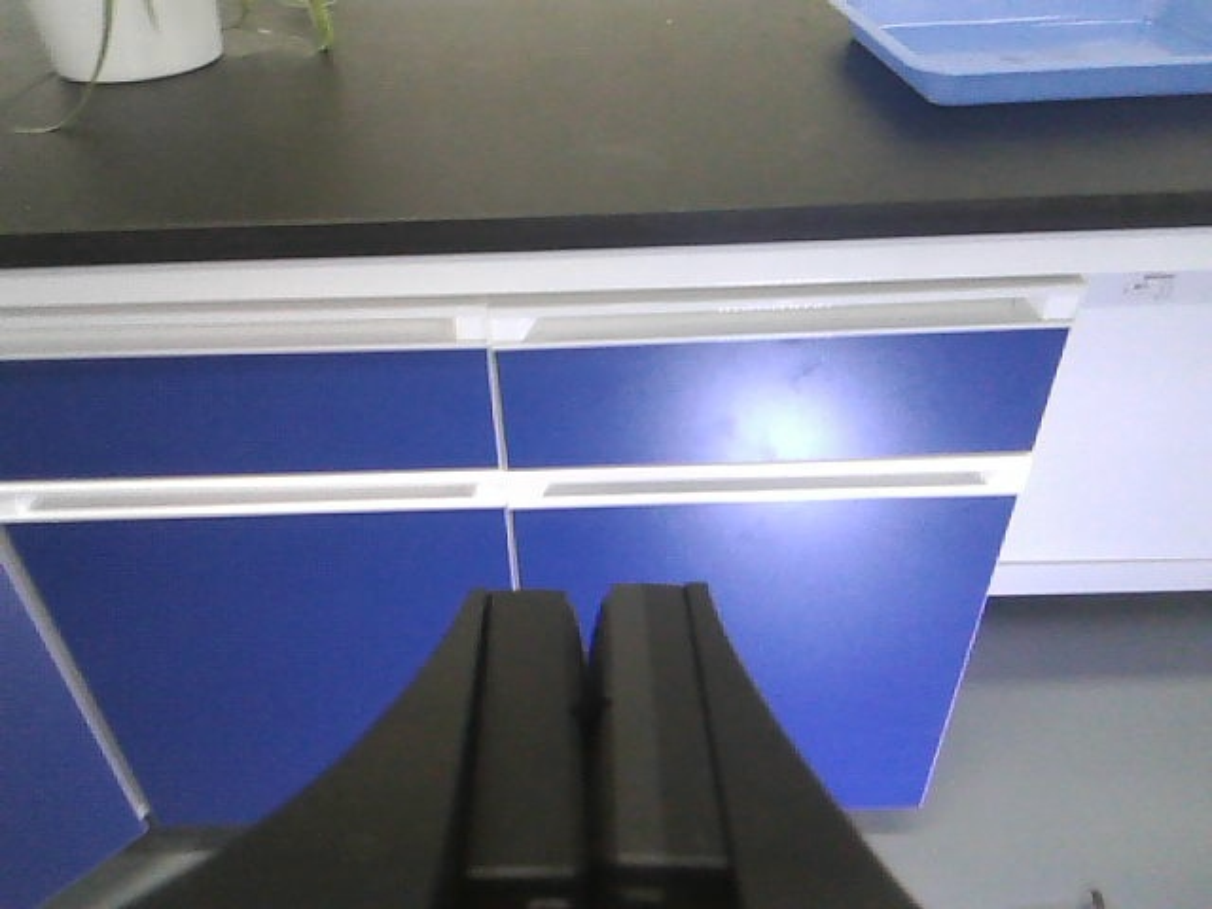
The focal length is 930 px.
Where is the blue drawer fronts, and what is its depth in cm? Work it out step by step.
Position in the image: (760, 400)
Edges: (508, 411), (1047, 390)
Apparent size = √((1047 - 508)² + (411 - 390)²) = 539 px
Actual size ≈ 36.7 cm
Depth = focal length × actual size / apparent size = 930 × 36.7 / 539 = 63.3 cm
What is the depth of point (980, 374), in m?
0.63
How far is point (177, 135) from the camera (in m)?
0.65
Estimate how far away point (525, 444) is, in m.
0.66
